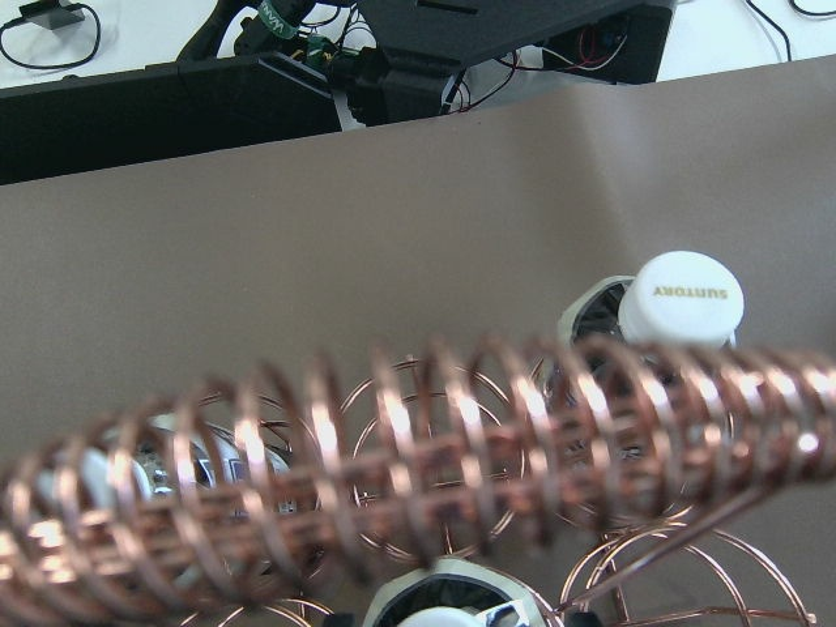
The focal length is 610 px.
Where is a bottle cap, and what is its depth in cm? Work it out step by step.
Position in the image: (683, 299)
Endpoints: (679, 343), (684, 252)
Apparent size = √((684 - 679)² + (343 - 252)²) = 91 px
Actual size ≈ 2.6 cm
Distance = focal length × actual size / apparent size = 610 × 2.6 / 91 = 17.4 cm
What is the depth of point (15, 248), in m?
0.458
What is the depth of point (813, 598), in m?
0.325
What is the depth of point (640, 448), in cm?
14.7
